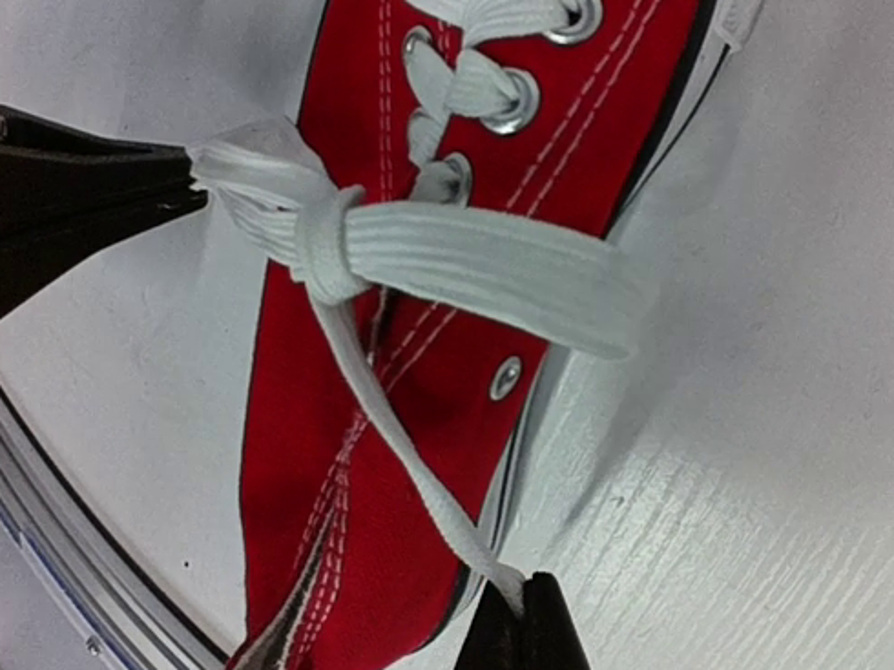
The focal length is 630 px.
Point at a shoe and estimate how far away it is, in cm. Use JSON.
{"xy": [540, 4], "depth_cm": 8.5}
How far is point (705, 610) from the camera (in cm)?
13.8
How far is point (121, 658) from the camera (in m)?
0.236
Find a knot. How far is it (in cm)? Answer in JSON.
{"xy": [322, 227], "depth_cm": 9.2}
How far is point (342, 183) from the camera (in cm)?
13.0
